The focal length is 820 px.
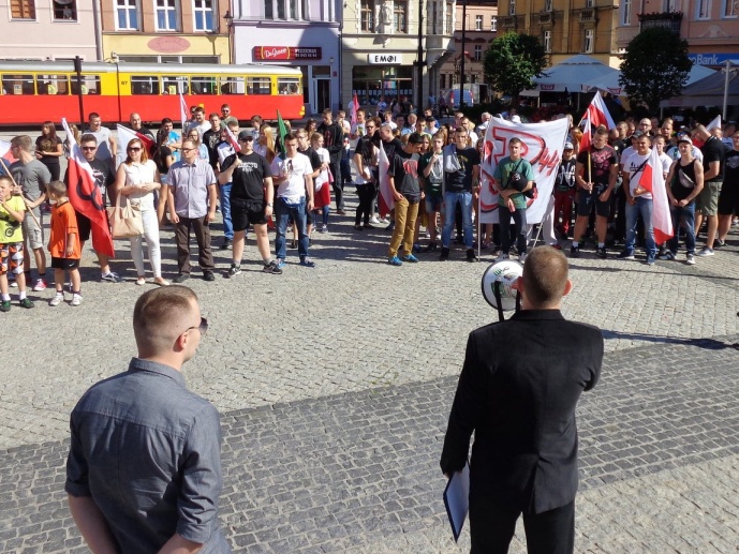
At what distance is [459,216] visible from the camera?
12678mm

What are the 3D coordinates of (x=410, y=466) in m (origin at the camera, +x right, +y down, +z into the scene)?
(0.26, 1.21, 5.25)

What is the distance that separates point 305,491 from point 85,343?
3801 mm

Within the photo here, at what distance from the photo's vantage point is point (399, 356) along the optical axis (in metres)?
7.40

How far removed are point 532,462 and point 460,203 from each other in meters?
8.46

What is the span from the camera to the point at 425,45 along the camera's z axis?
5297 cm

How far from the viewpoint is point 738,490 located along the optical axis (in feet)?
16.0

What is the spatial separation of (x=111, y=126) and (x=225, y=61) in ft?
42.8

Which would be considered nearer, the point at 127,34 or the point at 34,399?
the point at 34,399

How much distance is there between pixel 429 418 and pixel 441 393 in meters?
0.49

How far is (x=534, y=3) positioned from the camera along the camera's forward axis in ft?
179

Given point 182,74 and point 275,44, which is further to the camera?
point 275,44

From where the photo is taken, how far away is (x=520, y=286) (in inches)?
127

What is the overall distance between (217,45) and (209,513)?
4744cm

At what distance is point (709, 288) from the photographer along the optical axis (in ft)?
32.1

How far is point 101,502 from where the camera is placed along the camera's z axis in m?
2.62

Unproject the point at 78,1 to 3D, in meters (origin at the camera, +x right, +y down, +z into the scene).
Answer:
(-15.25, -14.49, 43.87)

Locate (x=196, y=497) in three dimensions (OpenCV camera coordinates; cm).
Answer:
(-51, 66, 247)

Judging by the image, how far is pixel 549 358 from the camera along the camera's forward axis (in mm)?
3013

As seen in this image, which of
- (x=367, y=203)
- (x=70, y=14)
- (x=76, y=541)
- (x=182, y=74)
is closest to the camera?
(x=76, y=541)

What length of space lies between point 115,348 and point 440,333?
3071mm

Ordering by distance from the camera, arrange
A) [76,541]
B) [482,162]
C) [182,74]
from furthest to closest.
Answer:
[182,74], [482,162], [76,541]

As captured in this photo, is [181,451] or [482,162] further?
[482,162]
